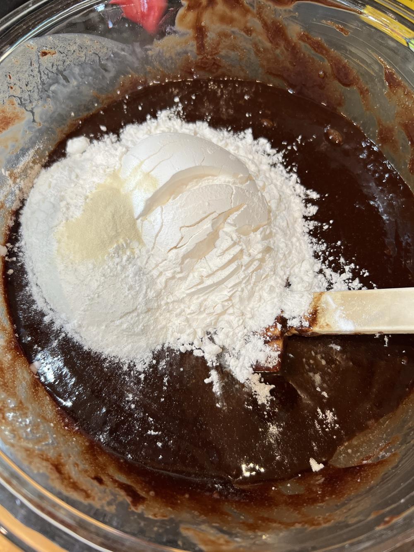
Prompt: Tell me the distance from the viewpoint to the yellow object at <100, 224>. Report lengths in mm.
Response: 208 mm

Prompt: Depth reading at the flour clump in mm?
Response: 209 mm

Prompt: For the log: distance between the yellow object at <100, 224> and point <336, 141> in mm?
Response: 132 mm

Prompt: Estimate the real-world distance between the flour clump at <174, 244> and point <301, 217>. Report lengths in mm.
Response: 68 mm

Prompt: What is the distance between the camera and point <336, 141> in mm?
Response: 254 mm

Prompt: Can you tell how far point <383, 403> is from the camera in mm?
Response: 221 mm

